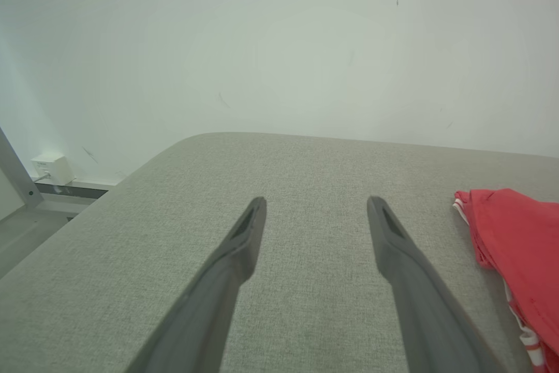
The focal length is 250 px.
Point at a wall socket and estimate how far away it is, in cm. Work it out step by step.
Position in the image: (50, 163)
Opposite edges: (45, 153), (60, 185)
Size in the image = sqrt((60 - 45)**2 + (185 - 153)**2) = 35 px
True size ~ 11.3 cm
Distance from the camera = focal length * true size / size in the image = 250 * 11.3 / 35 = 80.7 cm
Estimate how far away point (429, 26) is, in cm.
53.2
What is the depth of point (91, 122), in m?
0.715
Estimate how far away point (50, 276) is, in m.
0.215
